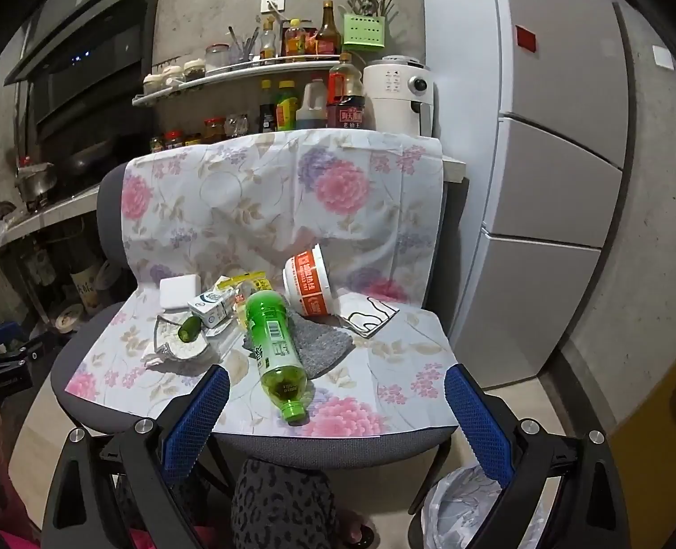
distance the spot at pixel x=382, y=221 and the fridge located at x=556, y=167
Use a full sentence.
The vector from the spot at pixel x=382, y=221 to the fridge located at x=556, y=167 has a length of 44.4 cm.

